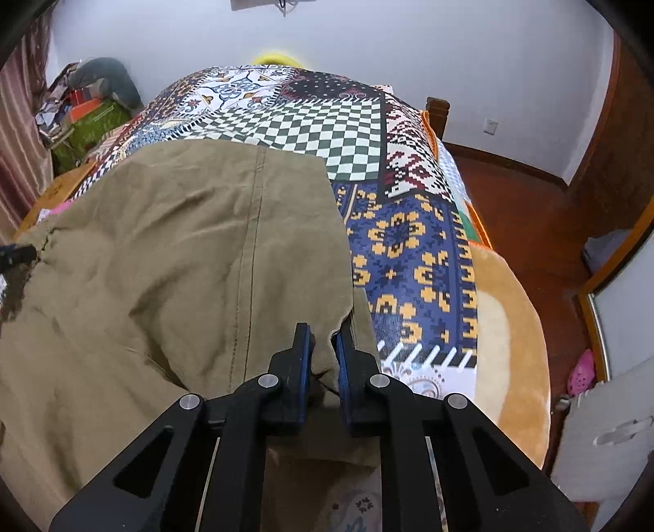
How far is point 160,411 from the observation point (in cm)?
9.1

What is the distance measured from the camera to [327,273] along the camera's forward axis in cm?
12.5

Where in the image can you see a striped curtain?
[21, 156]

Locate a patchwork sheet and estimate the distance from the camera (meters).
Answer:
(327,123), 0.283 meters

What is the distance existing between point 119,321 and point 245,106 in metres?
0.410

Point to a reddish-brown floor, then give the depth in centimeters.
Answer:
(531, 213), 102.5 centimeters

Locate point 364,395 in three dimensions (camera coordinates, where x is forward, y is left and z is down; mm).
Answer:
(73, -14, 39)

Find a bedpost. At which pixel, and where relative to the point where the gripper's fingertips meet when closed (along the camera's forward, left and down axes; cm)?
[437, 115], offset (45.8, -35.1, -50.0)

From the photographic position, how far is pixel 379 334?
5.15 inches

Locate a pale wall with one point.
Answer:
(368, 49)

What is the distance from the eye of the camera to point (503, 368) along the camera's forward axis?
0.111 m

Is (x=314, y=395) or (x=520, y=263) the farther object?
(x=520, y=263)

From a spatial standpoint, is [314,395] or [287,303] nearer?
[314,395]

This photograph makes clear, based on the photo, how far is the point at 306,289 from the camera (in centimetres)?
11.9

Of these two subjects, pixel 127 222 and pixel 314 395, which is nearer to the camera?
pixel 314 395

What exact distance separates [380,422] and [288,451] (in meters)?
0.051

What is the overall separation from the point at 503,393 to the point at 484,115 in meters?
1.593

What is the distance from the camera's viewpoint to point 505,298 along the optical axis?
0.133 meters

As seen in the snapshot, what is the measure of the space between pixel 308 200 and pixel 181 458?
0.174 m

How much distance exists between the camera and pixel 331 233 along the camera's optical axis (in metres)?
0.148

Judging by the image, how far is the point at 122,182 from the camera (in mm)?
145

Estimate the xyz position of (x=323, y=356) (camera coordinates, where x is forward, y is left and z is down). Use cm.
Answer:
(10.0, -0.1, 3.5)
